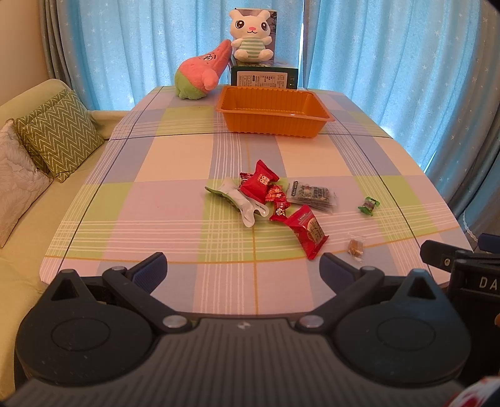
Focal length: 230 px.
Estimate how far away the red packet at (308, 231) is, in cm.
31.0
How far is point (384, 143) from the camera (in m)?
0.56
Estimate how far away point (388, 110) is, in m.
0.90
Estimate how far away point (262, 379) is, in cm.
4.0
